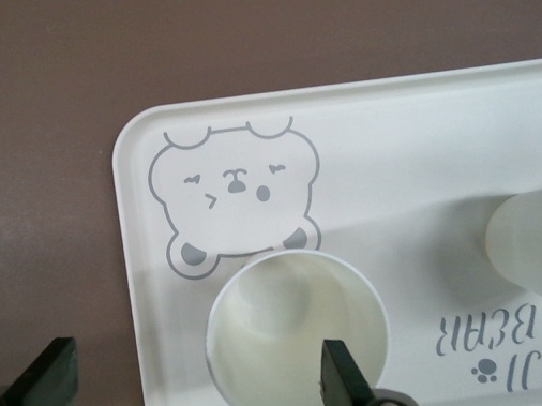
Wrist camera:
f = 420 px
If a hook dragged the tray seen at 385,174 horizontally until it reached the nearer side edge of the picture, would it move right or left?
right
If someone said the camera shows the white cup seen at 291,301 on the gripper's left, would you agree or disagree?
disagree
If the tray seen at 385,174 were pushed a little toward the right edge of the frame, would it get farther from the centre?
yes
